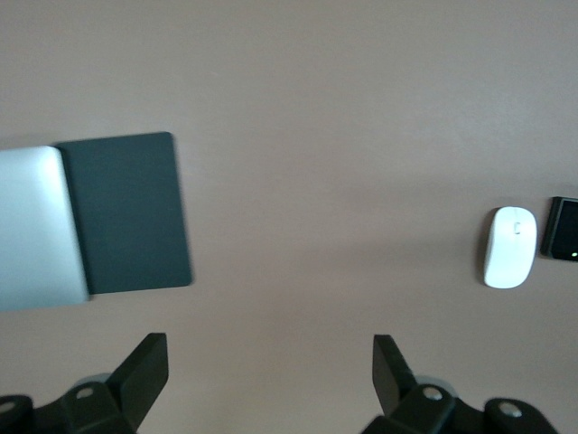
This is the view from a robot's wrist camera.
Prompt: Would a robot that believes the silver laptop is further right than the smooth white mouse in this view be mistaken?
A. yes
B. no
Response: A

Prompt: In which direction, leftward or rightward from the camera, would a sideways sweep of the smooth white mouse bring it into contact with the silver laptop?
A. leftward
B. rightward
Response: A

